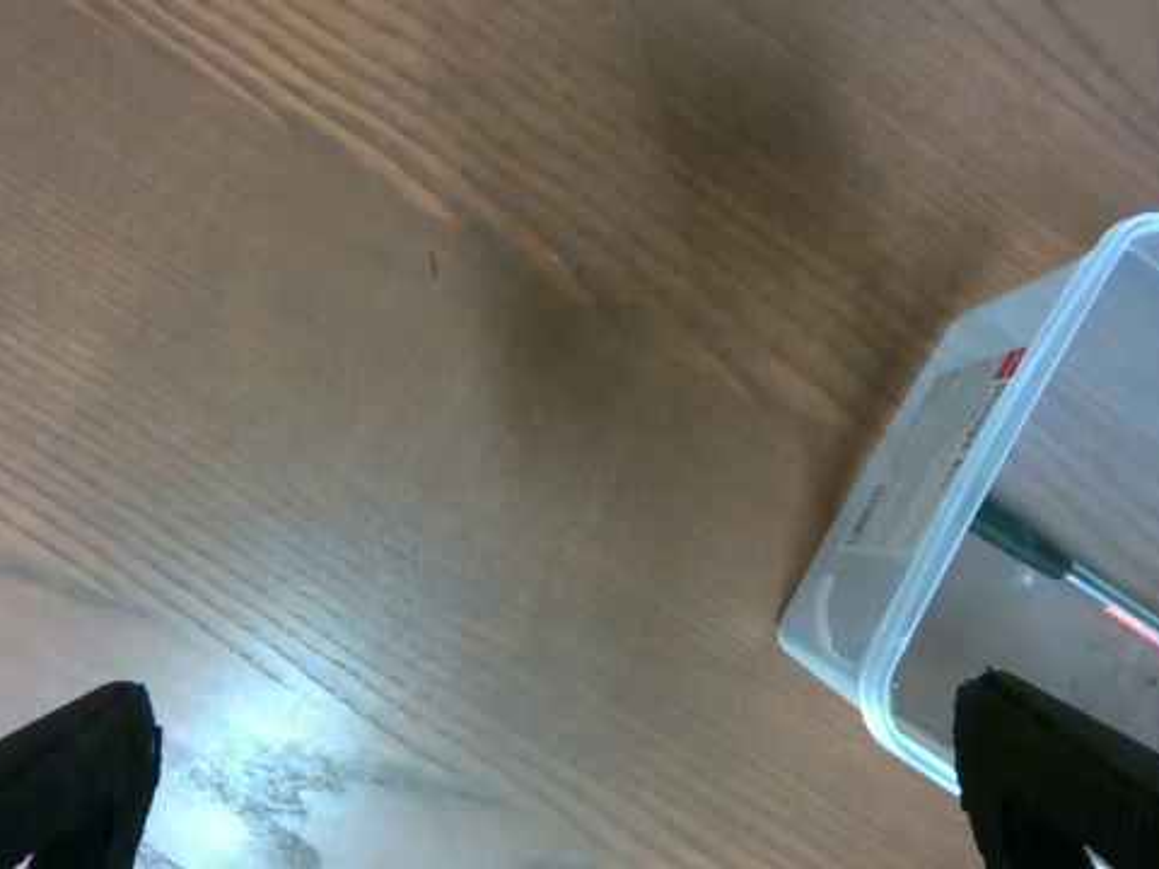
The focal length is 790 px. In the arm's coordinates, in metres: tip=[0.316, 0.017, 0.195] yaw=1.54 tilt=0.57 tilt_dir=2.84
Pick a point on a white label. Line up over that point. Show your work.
White label: pixel (959, 399)
Spot straight below the gripper: (489, 572)
Gap right in the picture ≈ 0.159 m
Gap up in the picture ≈ 0.064 m
Picture right, in the arm's axes = (cos(yaw), sin(yaw)) = (cos(1.54), sin(1.54)) = (0.031, 1.000)
Picture up, in the arm's axes = (-sin(yaw), cos(yaw)) = (-1.000, 0.031)
Move = gap right * picture right + gap up * picture up = 0.159 * (0.031, 1.000) + 0.064 * (-1.000, 0.031) = (-0.059, 0.161) m
Target = tip + move = (0.316, 0.017) + (-0.059, 0.161) = (0.257, 0.178) m
Length of the move = sqrt((-0.059)^2 + 0.161^2) = 0.171 m
Already lined up (within 0.02 m)? 0.171 >= 0.02, so no
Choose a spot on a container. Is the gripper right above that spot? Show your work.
Container: pixel (1126, 399)
Spot straight below the gripper: (489, 572)
Gap right in the picture ≈ 0.279 m
Gap up in the picture ≈ 0.075 m
Picture right, in the arm's axes = (cos(yaw), sin(yaw)) = (cos(1.54), sin(1.54)) = (0.031, 1.000)
Picture up, in the arm's axes = (-sin(yaw), cos(yaw)) = (-1.000, 0.031)
Move = gap right * picture right + gap up * picture up = 0.279 * (0.031, 1.000) + 0.075 * (-1.000, 0.031) = (-0.066, 0.281) m
Target = tip + move = (0.316, 0.017) + (-0.066, 0.281) = (0.250, 0.298) m
Length of the move = sqrt((-0.066)^2 + 0.281^2) = 0.289 m
Lined up (within 0.02 m)? 0.289 >= 0.02, so no
